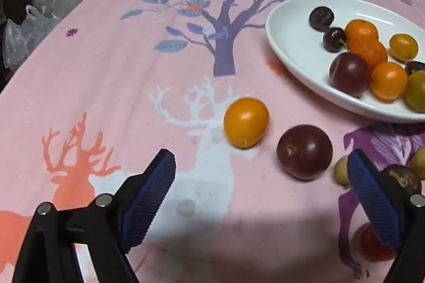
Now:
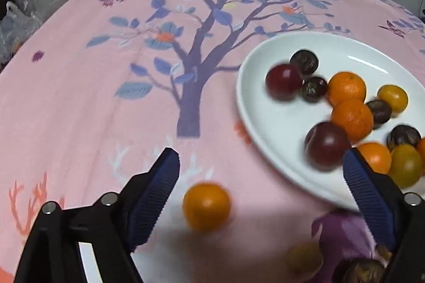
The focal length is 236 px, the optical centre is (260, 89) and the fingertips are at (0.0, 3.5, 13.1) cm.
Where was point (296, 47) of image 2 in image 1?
[314, 6]
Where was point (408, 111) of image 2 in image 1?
[419, 56]
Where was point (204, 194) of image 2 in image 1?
[243, 108]
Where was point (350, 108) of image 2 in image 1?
[364, 41]
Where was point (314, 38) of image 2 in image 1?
out of view
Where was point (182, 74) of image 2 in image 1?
[213, 33]
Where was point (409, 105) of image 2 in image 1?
[419, 51]
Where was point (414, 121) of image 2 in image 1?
out of view
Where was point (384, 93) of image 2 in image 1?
[395, 41]
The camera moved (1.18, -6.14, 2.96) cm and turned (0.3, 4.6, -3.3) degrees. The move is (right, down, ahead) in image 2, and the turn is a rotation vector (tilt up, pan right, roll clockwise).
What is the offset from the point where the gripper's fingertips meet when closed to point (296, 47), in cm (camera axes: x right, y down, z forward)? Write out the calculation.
In image 1: (314, 6)
Lens distortion: too large to triangulate
Depth by eye ≈ 30.9 cm
Right of the camera = (x - centre x) × depth / focal length = (296 - 260) × 30.9 / 236 = 4.7 cm
Down from the camera = (y - centre y) × depth / focal length = (47 - 89) × 30.9 / 236 = -5.5 cm
Offset = (right, down, depth) - fingertips = (4.7, -5.5, 30.9) - (0.0, 3.5, 13.1) = (4.7, -9.0, 17.8) cm
Would the fingertips close on that exact spot? no
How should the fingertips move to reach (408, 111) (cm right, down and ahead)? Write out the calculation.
In image 1: (419, 56)
Lens distortion: too large to triangulate
Depth by eye ≈ 26.8 cm
Right of the camera ≈ 19.6 cm
Down from the camera ≈ 2.9 cm
Offset = (right, down, depth) - fingertips = (19.6, 2.9, 26.8) - (0.0, 3.5, 13.1) = (19.6, -0.6, 13.7) cm
Would the fingertips close on that exact spot? no
